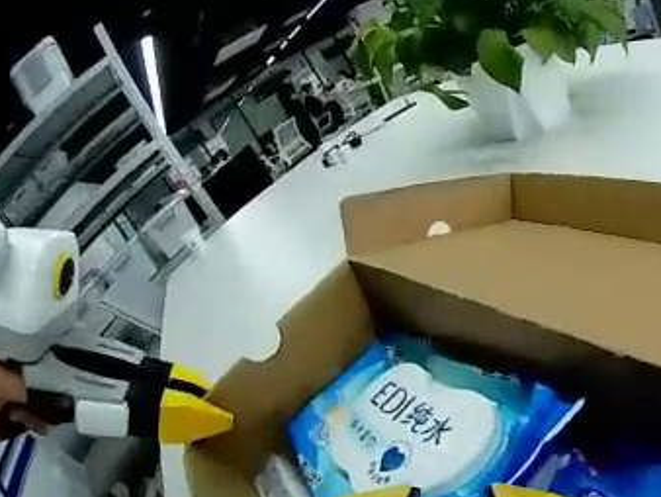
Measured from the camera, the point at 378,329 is 26.9 centimeters away.
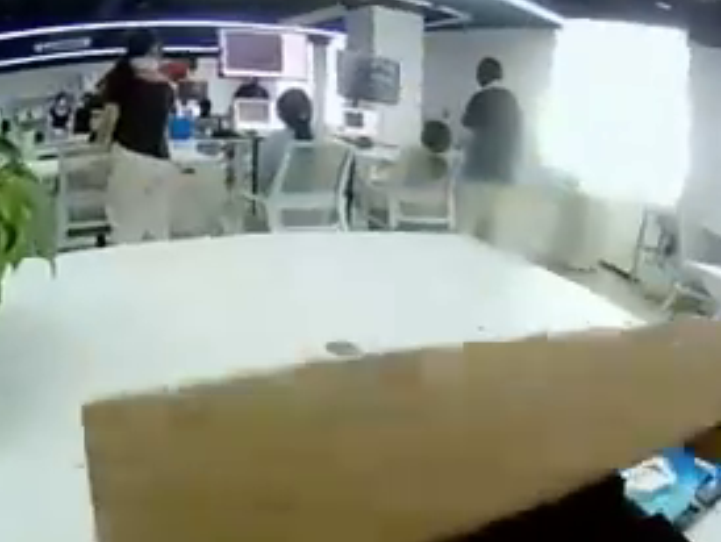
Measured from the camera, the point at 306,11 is 617.0 centimeters away.
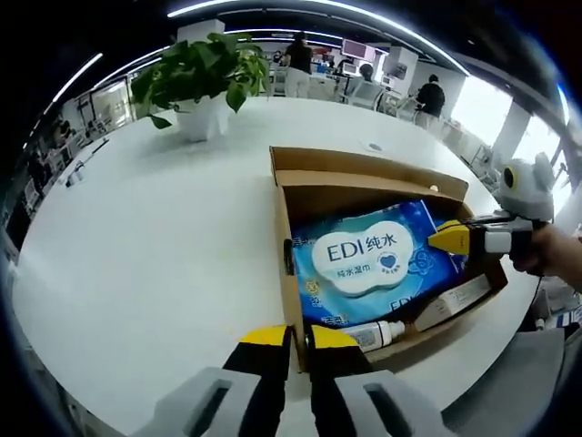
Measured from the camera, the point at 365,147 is 47.0 centimeters away.
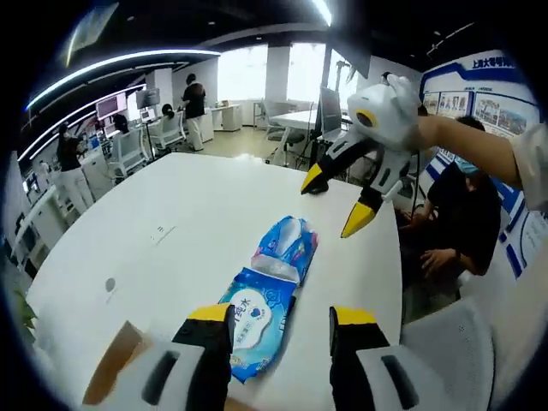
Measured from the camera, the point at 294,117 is 191.9 centimeters away.
